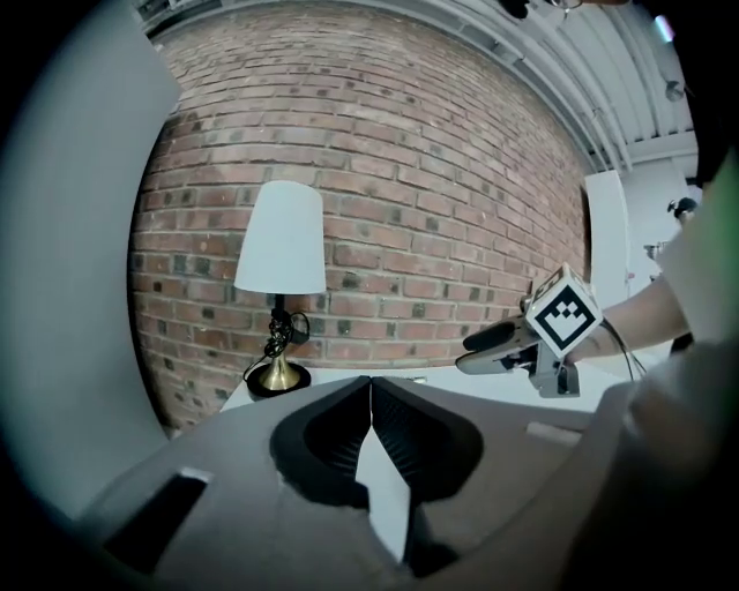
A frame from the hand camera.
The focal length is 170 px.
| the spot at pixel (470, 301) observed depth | 19.4 inches. |
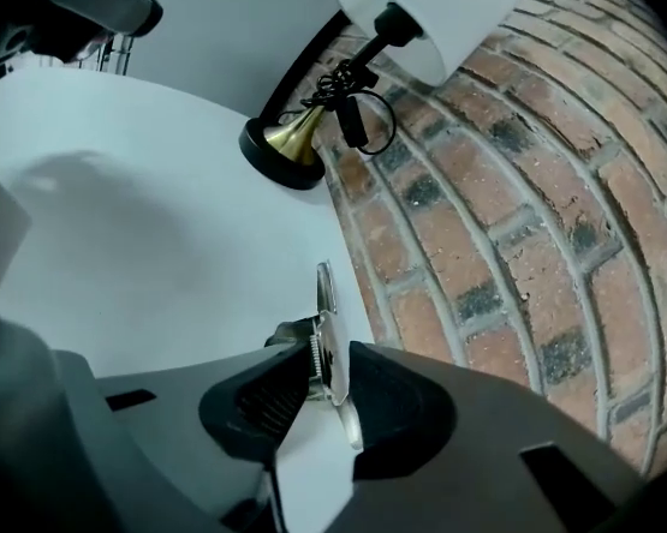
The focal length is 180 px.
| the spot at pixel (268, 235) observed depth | 6.4 inches. |
